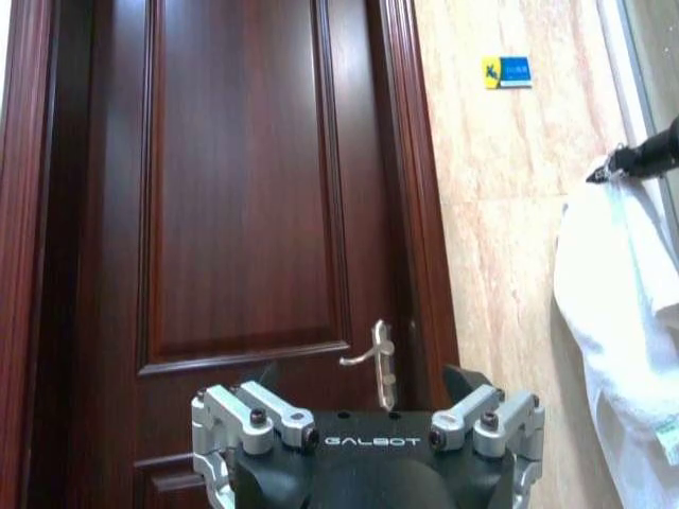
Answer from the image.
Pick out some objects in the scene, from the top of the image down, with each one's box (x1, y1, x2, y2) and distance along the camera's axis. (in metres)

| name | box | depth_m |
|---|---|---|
| brown wooden door | [68, 0, 400, 508] | 0.779 |
| blue and yellow sign | [482, 56, 532, 89] | 0.830 |

